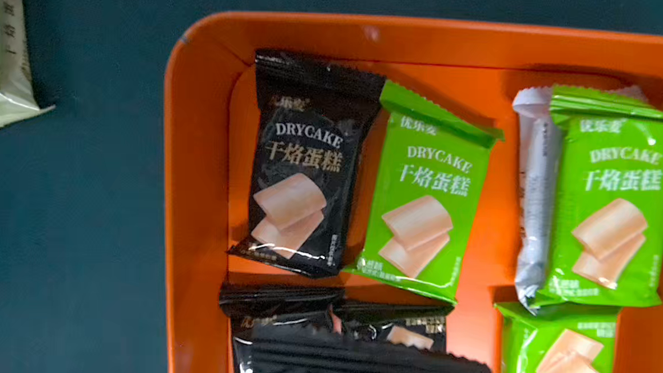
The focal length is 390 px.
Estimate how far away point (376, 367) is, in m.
0.076
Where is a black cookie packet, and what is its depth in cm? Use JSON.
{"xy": [264, 309], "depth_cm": 16.4}
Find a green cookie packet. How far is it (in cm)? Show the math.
Location: (432, 171)
Edge pixels: (393, 284), (443, 109)
Span in the image = √((443 − 393)² + (284 − 109)²) = 182 px
True span ≈ 6.9 cm
Depth = focal length × true span / span in the image = 390 × 6.9 / 182 = 14.8 cm
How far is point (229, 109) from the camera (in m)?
0.165
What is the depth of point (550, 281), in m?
0.145
